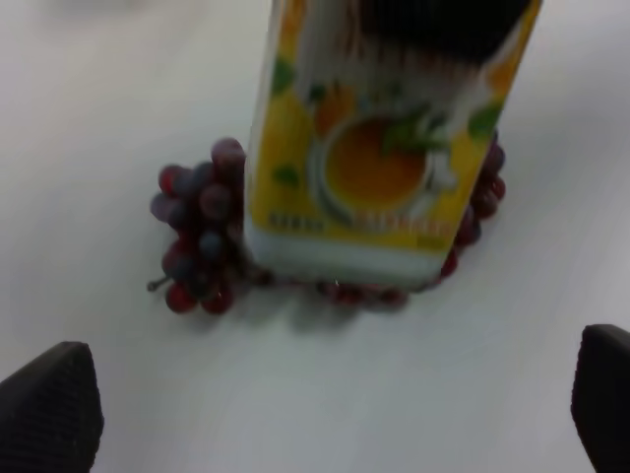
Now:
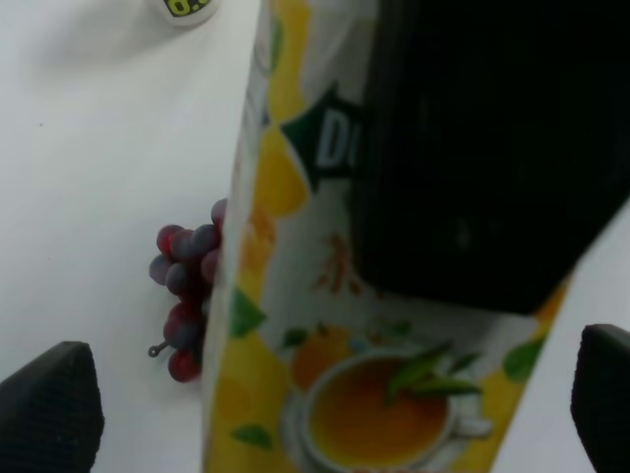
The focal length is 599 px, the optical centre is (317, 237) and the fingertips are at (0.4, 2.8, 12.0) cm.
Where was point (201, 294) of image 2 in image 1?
[198, 229]
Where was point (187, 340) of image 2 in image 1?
[184, 271]
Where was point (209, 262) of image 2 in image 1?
[207, 197]
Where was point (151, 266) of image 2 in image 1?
[151, 203]
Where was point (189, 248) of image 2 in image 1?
[189, 184]
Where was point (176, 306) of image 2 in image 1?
[175, 241]
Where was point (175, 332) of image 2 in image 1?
[173, 264]
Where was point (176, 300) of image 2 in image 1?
[175, 239]
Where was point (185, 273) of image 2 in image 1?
[184, 208]
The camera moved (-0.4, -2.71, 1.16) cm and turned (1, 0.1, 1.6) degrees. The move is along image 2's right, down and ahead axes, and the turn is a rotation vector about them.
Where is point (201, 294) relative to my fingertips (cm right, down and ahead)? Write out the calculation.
In image 1: (198, 229)
Lens distortion: small
Corrected for the turn = (198, 229) rotated by (-1, -0.1, -1.6) degrees = (197, 243)
Disparity in y = 243 − 294 = -51 px
Pixels from centre = 243 − 237 = 6 px
Depth = (focal length × move down − pixels from centre × move ahead) ÷ disparity = (599 × (-2.71) − 6 × 1.16) ÷ (-51) = (-1623.29 − 6.96) ÷ (-51) = -1630.25 ÷ (-51) = 32.0 cm
Right of the camera = (x − centre x) × depth ÷ focal length = (201 − 317) × 32.0 ÷ 599 = -6.2 cm
Down from the camera = (y − centre y) × depth ÷ focal length = (294 − 237) × 32.0 ÷ 599 = 3.0 cm
Offset = (right, down, depth) − fingertips = (-6.2, 3.0, 32.0) − (0.4, 2.8, 12.0) = (-6.6, 0.2, 20.0) cm
Would the fingertips close on that exact spot? no
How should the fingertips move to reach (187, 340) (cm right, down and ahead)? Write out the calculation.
In image 1: (184, 271)
Lens distortion: small
Corrected for the turn = (184, 271) rotated by (-1, -0.1, -1.6) degrees = (184, 285)
Disparity in y = 285 − 340 = -55 px
Pixels from centre = 285 − 237 = 48 px
Depth = (focal length × move down − pixels from centre × move ahead) ÷ disparity = (599 × (-2.71) − 48 × 1.16) ÷ (-55) = (-1623.29 − 55.68) ÷ (-55) = -1678.97 ÷ (-55) = 30.5 cm
Right of the camera = (x − centre x) × depth ÷ focal length = (187 − 317) × 30.5 ÷ 599 = -6.6 cm
Down from the camera = (y − centre y) × depth ÷ focal length = (340 − 237) × 30.5 ÷ 599 = 5.2 cm
Offset = (right, down, depth) − fingertips = (-6.6, 5.2, 30.5) − (0.4, 2.8, 12.0) = (-7.0, 2.4, 18.5) cm
Would the fingertips close on that exact spot? no
